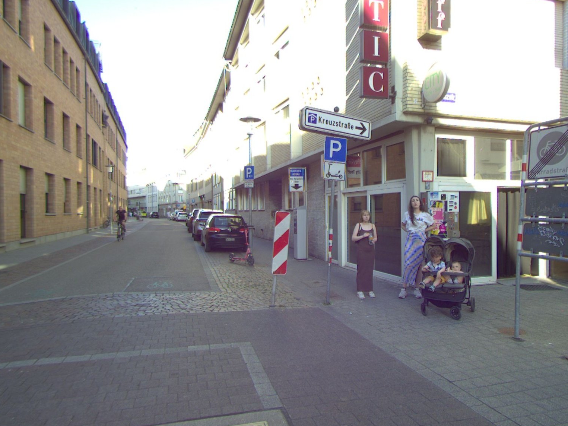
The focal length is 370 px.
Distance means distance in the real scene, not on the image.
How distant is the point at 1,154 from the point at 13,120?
181cm

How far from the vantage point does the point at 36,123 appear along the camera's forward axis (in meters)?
18.4

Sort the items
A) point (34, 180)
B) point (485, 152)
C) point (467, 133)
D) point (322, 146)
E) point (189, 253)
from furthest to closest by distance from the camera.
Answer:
point (485, 152)
point (34, 180)
point (189, 253)
point (467, 133)
point (322, 146)

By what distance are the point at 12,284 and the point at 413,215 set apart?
8.27 metres

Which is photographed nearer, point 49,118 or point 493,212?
point 493,212

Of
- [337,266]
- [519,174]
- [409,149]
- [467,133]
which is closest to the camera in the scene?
[519,174]

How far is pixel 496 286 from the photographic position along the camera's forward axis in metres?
6.97

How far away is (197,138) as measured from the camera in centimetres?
5760

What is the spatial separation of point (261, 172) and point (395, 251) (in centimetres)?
999

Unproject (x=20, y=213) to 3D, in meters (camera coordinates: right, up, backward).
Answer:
(-12.19, -0.02, -17.46)

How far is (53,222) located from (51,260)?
1033cm

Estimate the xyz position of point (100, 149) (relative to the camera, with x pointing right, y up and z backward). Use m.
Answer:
(-18.18, 6.05, -37.17)

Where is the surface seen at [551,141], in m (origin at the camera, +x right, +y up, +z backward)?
(3.11, 0.80, -4.15)

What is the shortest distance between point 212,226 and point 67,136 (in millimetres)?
15382

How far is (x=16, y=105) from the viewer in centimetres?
1706

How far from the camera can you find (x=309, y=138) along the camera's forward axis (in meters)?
11.8

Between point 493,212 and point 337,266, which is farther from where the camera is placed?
point 337,266

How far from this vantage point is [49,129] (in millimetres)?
20479

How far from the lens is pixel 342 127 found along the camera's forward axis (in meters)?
6.45

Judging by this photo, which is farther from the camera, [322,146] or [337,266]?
[337,266]

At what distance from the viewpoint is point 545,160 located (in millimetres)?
4230

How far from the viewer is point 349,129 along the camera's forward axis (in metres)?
6.52

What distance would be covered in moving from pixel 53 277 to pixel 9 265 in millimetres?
4063
